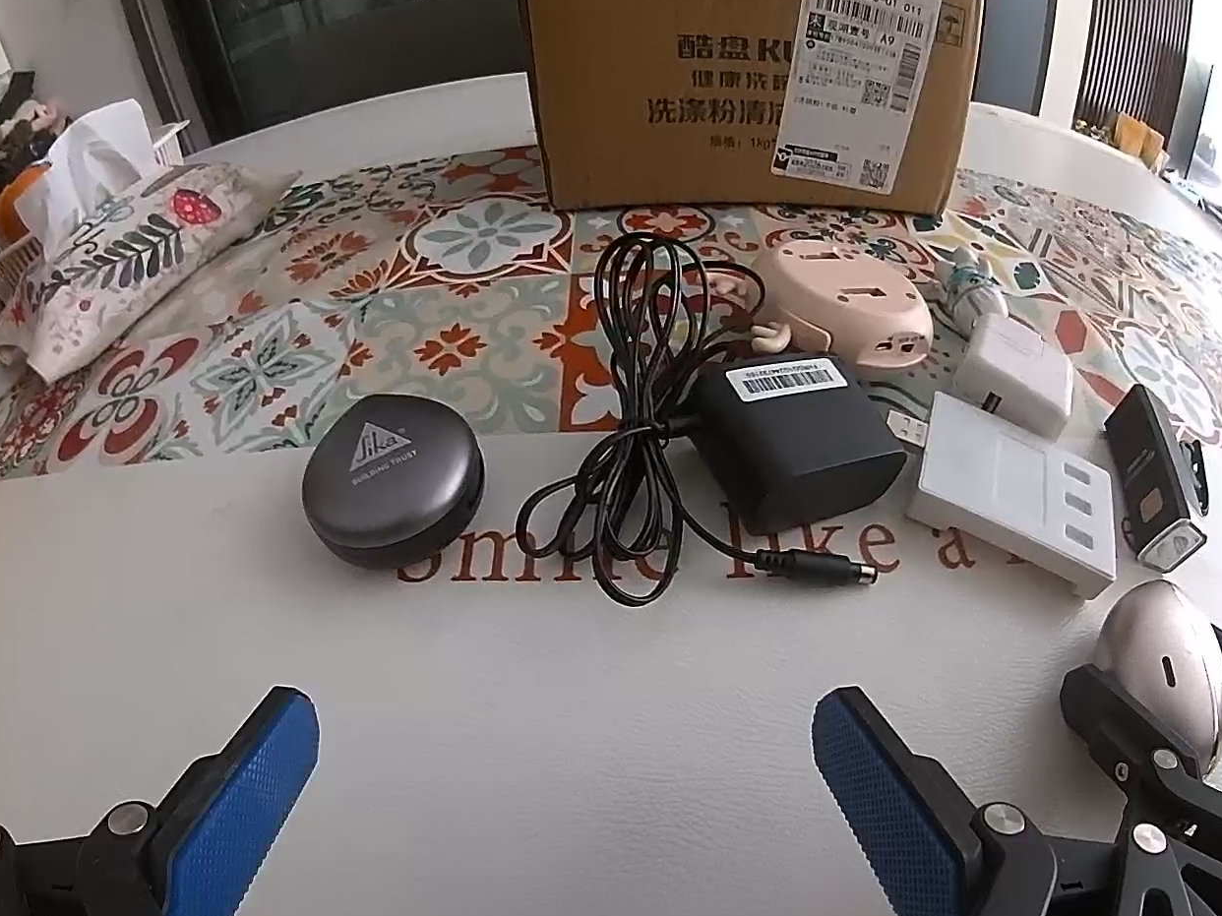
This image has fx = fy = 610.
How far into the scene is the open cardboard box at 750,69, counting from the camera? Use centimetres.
21.5cm
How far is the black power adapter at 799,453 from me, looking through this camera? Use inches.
5.8in
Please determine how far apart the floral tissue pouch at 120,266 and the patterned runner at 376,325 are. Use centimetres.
19.6cm
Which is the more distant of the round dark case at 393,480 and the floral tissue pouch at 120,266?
the floral tissue pouch
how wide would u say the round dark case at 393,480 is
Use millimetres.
54mm
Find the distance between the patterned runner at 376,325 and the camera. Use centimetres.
25.1cm
